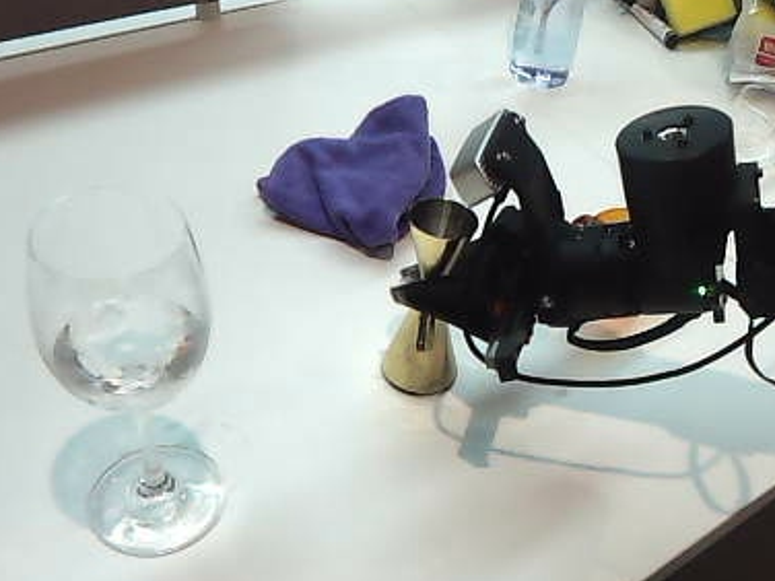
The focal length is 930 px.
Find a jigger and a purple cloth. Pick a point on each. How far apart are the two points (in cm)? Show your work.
Jigger: at (417, 361), depth ≈ 62.1 cm
Purple cloth: at (345, 188), depth ≈ 72.7 cm
Difference in the image plane ≈ 14.5 cm
Depth difference = 72.7 - 62.1 = 10.6 cm
Straight-line distance = √(difference in the image plane² + depth difference²) = √(14.5² + 10.6²) = 18.0 cm
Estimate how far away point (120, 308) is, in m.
0.403
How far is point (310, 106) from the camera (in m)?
0.859
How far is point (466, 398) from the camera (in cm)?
63.5
